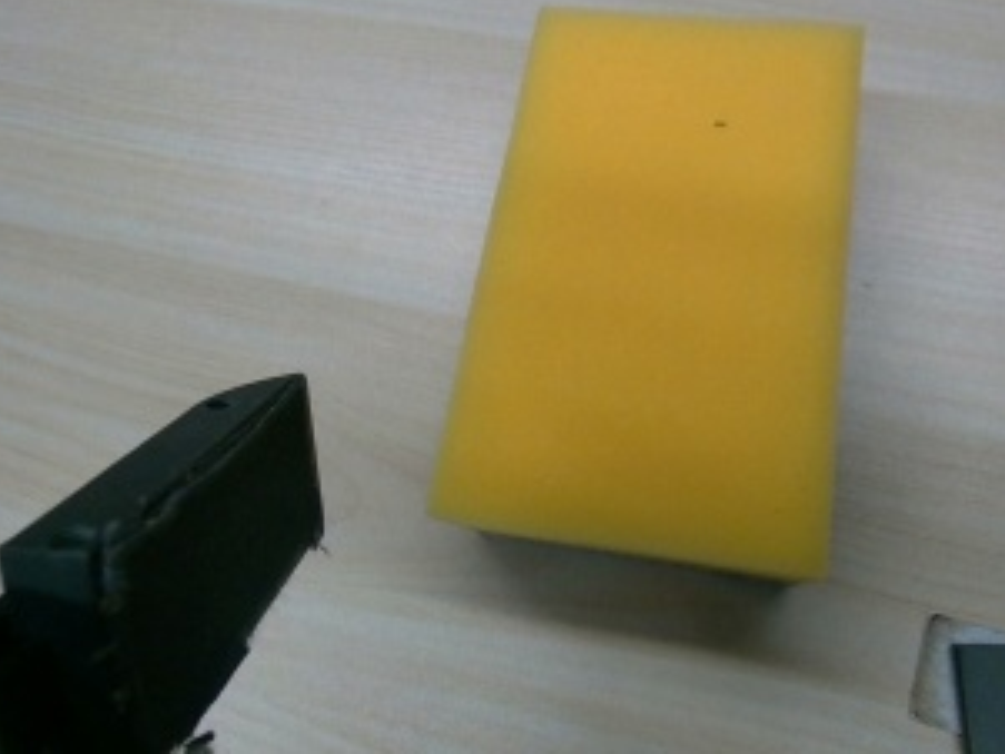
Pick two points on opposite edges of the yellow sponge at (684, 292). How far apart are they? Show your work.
Actual span ≈ 6.7 cm
Edge pixels: (479, 277), (842, 304)
Apparent span = sqrt((842 - 479)^2 + (304 - 277)^2) = 364 px
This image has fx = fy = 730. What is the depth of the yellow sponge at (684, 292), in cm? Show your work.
Depth = focal length * actual span / apparent span = 730 * 6.7 / 364 = 13.4 cm
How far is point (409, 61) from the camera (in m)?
0.20
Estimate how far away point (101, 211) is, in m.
0.20
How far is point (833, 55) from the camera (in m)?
0.14
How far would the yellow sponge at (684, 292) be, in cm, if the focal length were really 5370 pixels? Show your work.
Depth = focal length * actual span / apparent span = 5370 * 6.7 / 364 = 98.8 cm
